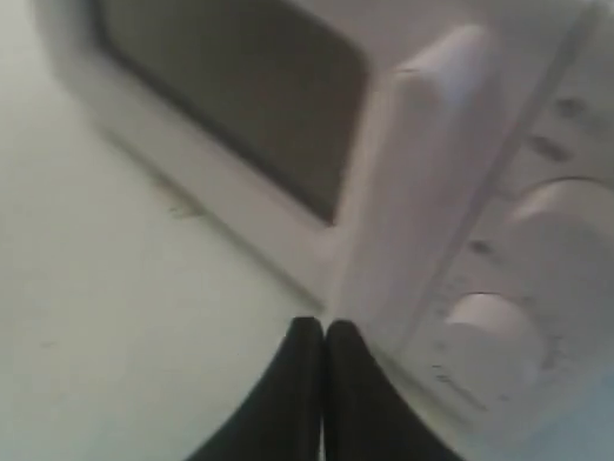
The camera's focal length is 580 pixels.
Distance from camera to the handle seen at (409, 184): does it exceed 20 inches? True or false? false
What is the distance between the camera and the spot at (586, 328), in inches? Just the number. 8.8
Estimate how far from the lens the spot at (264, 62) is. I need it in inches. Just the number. 11.4
